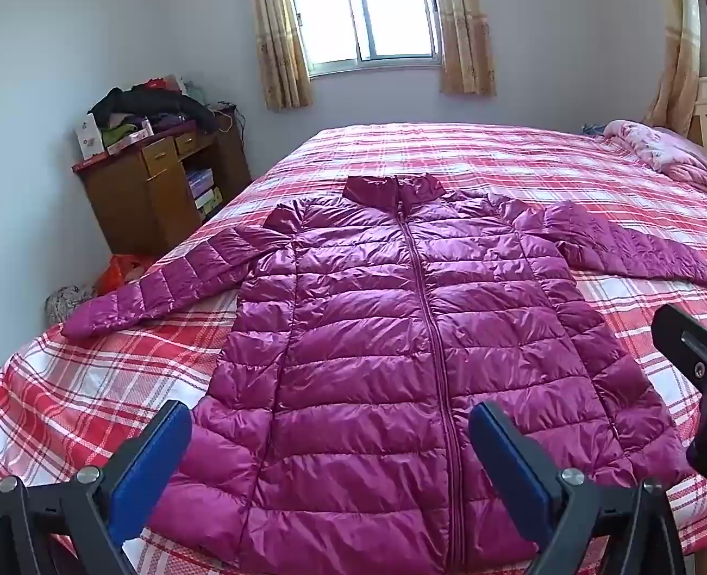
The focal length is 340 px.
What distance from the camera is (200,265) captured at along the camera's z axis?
1.587ft

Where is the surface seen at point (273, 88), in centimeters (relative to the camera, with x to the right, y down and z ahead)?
(-54.8, -143.8, 204.9)

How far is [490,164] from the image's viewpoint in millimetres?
852

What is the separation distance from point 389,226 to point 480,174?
1.355 feet

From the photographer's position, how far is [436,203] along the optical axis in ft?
1.949

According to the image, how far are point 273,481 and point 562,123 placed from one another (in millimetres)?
2636

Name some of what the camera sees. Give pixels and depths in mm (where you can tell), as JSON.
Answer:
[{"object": "cluttered wooden desk", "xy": [163, 177], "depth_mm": 1569}, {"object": "curtained window", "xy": [364, 14]}, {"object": "red plaid bed", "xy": [570, 177], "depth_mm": 753}]

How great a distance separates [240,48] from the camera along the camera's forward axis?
1935mm

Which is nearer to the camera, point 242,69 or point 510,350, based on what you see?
point 510,350

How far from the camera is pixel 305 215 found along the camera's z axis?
569mm

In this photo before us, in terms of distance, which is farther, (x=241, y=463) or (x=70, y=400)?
(x=70, y=400)

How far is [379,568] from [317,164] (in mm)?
999

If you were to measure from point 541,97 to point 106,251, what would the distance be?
10.227ft

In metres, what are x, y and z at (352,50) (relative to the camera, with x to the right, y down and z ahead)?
(0.026, -1.722, 1.981)

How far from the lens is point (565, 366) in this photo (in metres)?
0.269

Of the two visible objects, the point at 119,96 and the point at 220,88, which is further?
the point at 220,88

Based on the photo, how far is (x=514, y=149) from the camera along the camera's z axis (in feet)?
3.246

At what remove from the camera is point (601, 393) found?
0.756 feet
